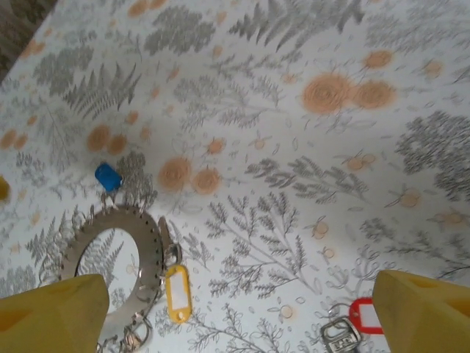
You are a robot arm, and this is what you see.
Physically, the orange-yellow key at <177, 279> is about 48 millimetres in length.
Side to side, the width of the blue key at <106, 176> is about 22 millimetres.
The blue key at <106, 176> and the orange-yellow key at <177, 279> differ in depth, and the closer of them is the orange-yellow key.
